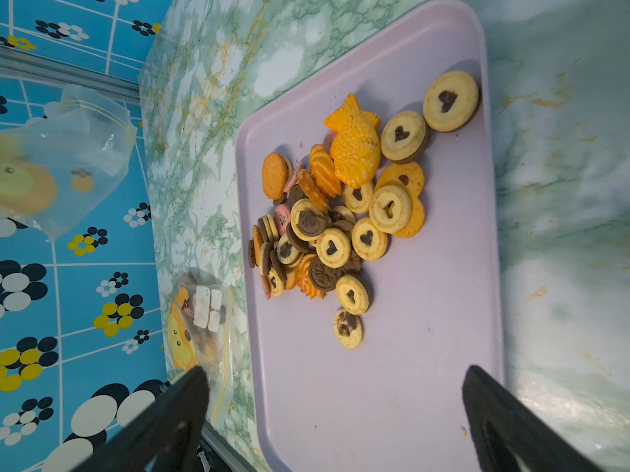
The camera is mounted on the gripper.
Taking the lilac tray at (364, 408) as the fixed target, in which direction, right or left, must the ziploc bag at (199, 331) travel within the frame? right
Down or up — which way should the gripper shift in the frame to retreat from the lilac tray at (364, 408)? up
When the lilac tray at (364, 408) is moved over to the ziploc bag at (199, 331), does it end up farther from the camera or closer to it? farther
